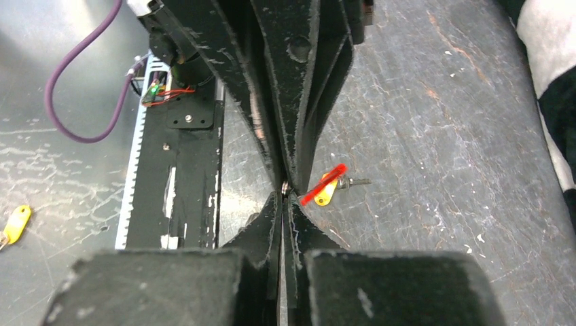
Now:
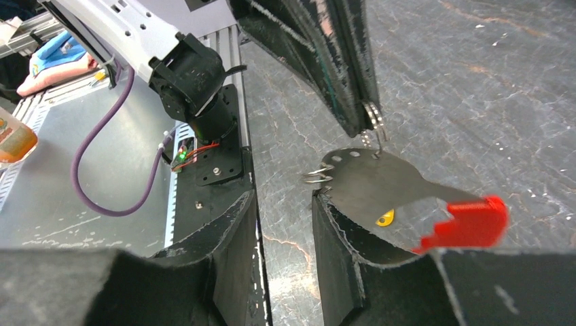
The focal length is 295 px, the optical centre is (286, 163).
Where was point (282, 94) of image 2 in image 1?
hidden
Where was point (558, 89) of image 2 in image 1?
[476, 132]
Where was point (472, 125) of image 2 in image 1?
[410, 142]
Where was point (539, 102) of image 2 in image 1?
[461, 138]
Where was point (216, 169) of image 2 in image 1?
[188, 116]
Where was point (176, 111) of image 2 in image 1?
[163, 54]
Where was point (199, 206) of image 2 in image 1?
[166, 148]
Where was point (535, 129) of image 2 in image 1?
[449, 159]
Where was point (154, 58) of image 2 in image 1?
[154, 1]
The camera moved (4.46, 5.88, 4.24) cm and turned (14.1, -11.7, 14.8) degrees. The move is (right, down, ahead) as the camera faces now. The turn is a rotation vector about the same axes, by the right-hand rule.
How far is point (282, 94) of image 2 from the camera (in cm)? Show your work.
Same point in image 1: hidden, so can't triangulate
Estimated depth ~ 48.3 cm
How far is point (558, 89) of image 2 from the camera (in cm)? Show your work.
Same point in image 1: (476, 132)
Lens distortion: small
Without the rotation = (476, 132) rotated by (-14.1, 11.7, -14.8) degrees = (563, 142)
Shift in y = 142 - 89 = 53 px
Pixels from centre = 142 - 163 = -21 px
Depth = (focal length * move down - pixels from centre * move ahead) / shift = (295 * 5.88 - (-21) * 4.24) / 53 = (1734.6 - (-89.04)) / 53 = 1823.64 / 53 = 34.4 cm
